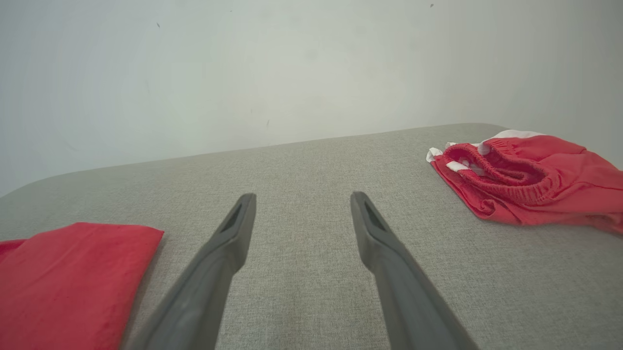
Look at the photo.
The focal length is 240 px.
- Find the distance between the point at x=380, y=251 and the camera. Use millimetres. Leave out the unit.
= 79
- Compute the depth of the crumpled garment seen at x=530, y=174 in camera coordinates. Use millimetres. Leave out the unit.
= 213
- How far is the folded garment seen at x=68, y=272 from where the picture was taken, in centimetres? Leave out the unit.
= 18.5
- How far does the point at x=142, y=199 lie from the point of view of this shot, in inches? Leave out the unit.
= 12.6
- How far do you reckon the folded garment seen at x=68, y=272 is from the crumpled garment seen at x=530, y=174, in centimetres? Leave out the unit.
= 40.8
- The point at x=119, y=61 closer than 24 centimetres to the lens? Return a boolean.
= false
